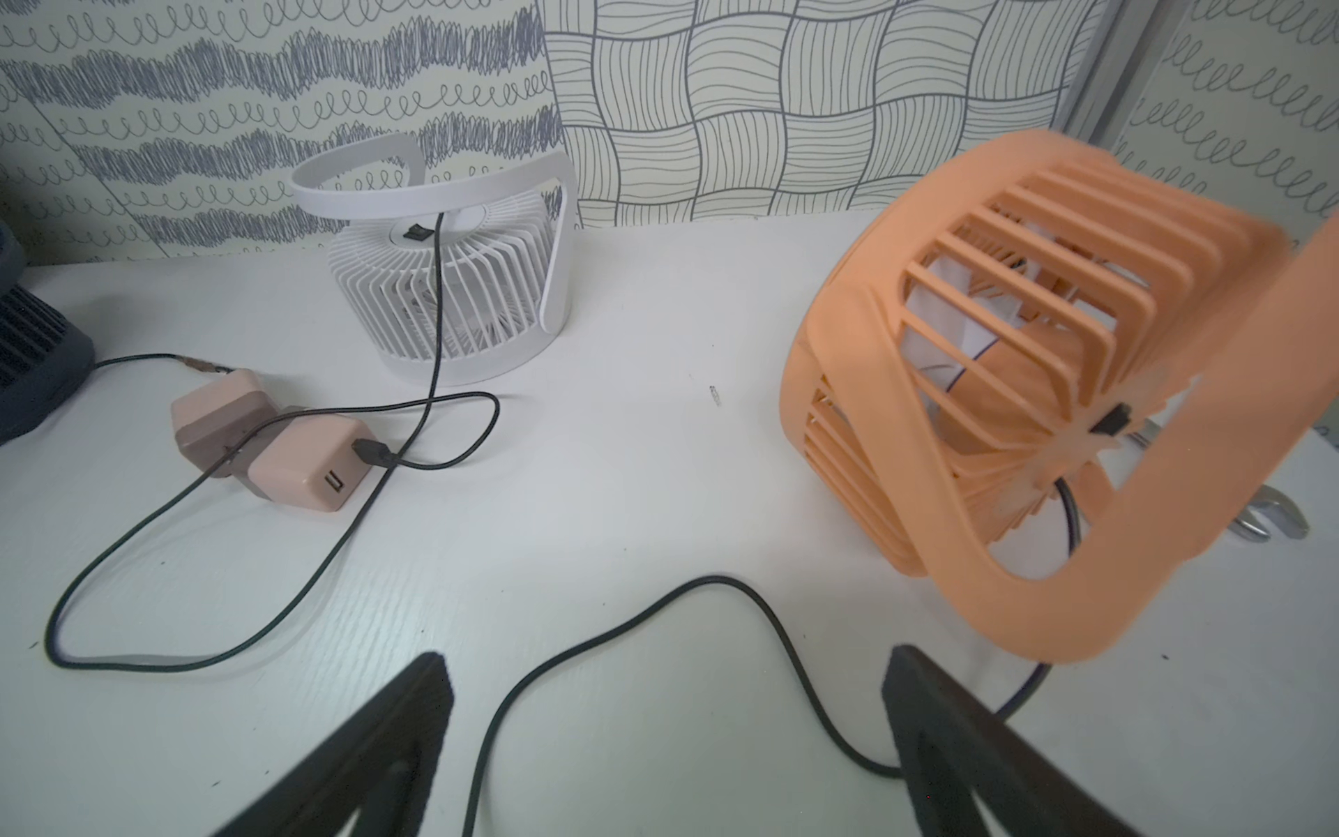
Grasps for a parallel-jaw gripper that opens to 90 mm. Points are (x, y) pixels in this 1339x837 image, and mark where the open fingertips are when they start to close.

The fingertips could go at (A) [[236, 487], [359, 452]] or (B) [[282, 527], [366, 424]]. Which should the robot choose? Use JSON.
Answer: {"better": "B", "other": "too_narrow"}

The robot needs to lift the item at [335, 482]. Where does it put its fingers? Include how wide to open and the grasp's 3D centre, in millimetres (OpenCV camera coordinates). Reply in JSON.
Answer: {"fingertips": [[259, 548], [375, 409]], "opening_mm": 83, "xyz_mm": [-171, 28, 237]}

